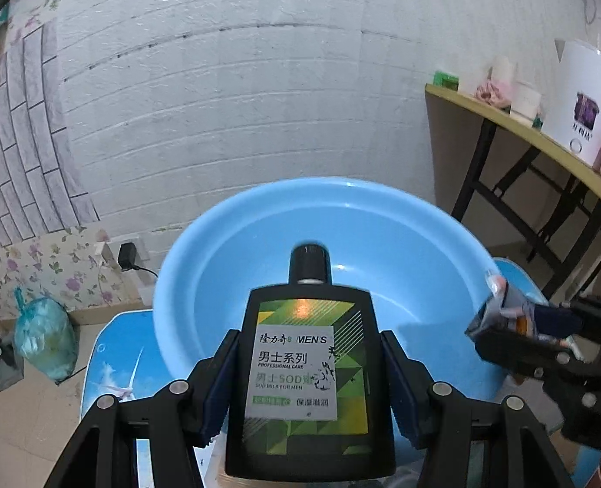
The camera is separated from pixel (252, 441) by 7.2 centimetres.
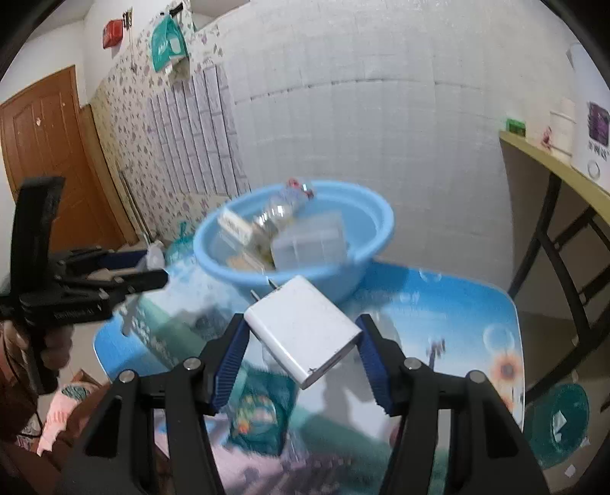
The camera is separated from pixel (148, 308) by 31.7 centimetres.
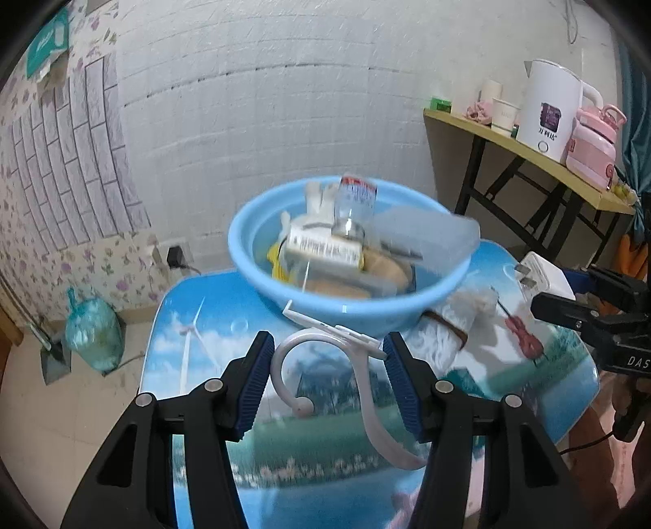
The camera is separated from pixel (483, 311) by 24.6 centimetres.
